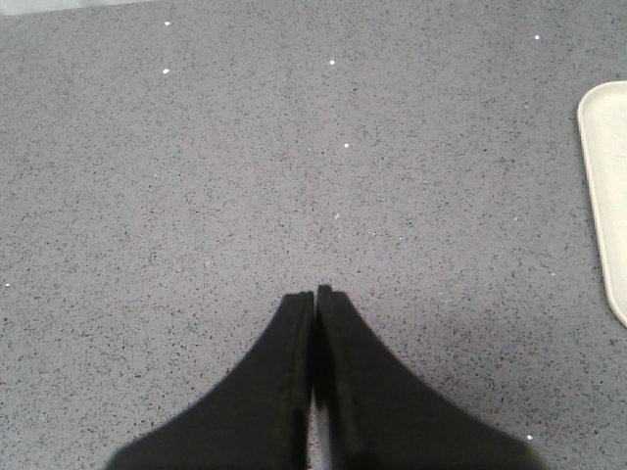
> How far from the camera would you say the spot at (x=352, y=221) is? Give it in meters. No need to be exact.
0.41 meters
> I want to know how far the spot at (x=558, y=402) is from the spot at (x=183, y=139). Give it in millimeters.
395 millimeters
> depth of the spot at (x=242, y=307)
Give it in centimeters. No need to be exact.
39 centimeters
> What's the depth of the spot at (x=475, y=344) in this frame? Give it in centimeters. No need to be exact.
35 centimeters
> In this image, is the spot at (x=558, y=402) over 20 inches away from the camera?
no
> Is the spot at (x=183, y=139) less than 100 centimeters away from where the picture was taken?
yes
